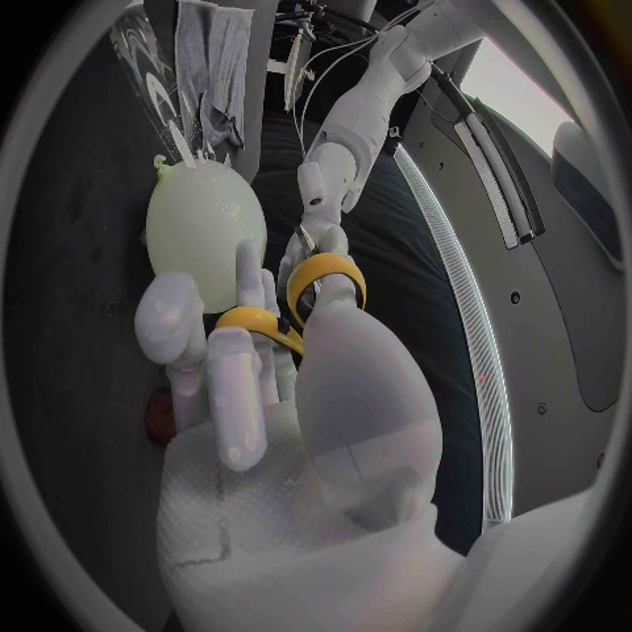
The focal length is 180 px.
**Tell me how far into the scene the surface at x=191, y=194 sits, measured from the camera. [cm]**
about 13.4 cm

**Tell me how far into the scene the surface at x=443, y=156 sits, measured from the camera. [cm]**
about 137.6 cm

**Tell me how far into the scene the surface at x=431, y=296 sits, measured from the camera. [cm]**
about 126.6 cm

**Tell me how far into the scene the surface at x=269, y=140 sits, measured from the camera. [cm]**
about 140.9 cm

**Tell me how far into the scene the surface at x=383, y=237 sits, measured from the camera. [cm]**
about 132.8 cm

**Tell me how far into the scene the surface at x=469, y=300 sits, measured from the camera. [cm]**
about 121.5 cm

